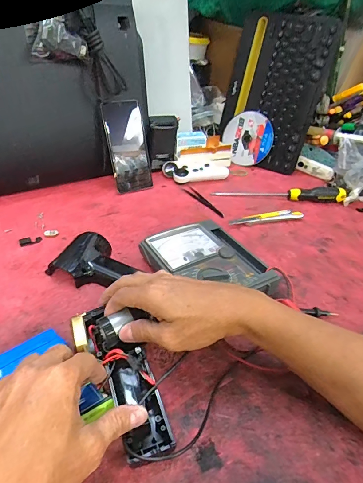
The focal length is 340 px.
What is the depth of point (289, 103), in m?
0.697
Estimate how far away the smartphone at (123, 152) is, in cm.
62.0
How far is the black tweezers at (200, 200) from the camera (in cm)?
61.6
